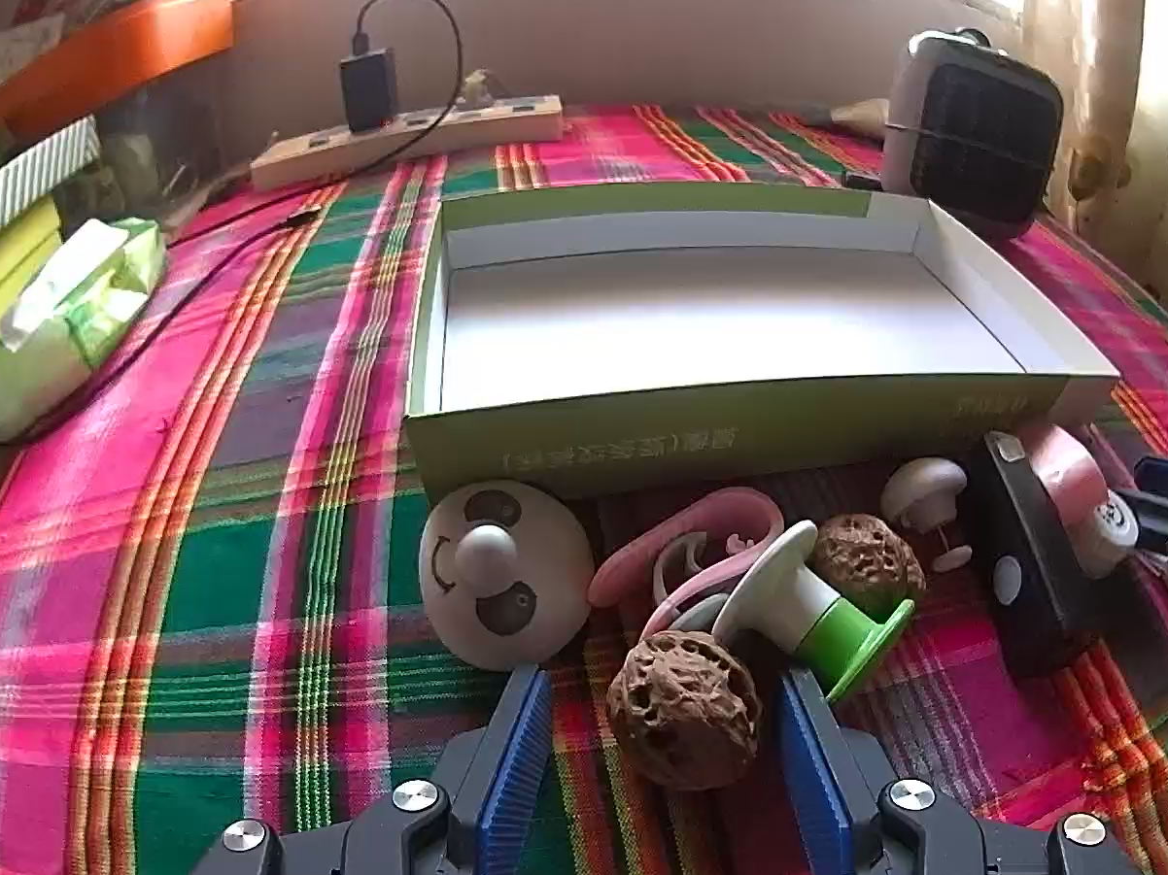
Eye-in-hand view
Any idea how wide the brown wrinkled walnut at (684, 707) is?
31 millimeters.

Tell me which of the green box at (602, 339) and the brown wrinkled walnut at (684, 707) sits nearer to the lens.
The brown wrinkled walnut.

